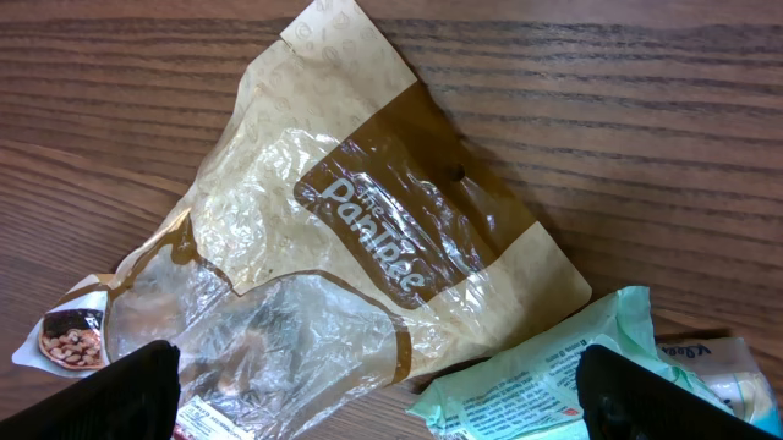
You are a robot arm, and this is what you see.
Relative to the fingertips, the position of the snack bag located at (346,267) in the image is higher.
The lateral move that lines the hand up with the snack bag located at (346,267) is 1.7 centimeters to the left.
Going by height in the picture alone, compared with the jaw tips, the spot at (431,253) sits higher.
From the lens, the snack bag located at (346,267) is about 15.9 centimeters away.
